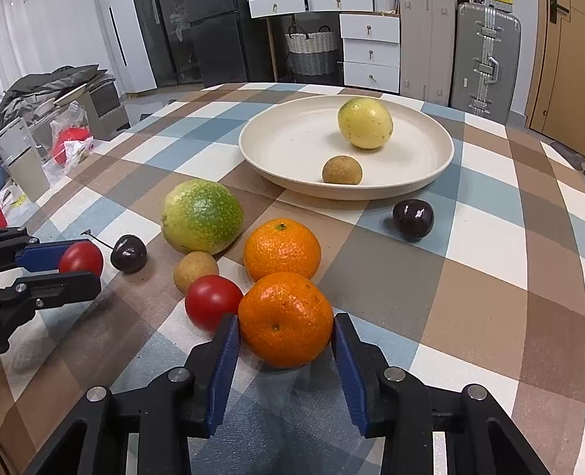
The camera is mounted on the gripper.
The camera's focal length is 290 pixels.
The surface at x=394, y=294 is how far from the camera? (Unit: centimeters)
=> 14.8
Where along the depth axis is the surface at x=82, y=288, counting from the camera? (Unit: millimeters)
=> 126
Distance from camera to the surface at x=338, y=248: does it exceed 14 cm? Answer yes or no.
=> yes
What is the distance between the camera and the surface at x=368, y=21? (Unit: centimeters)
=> 120.4
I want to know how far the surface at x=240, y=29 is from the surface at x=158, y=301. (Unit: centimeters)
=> 209.9
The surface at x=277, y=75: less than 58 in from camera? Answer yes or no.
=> no
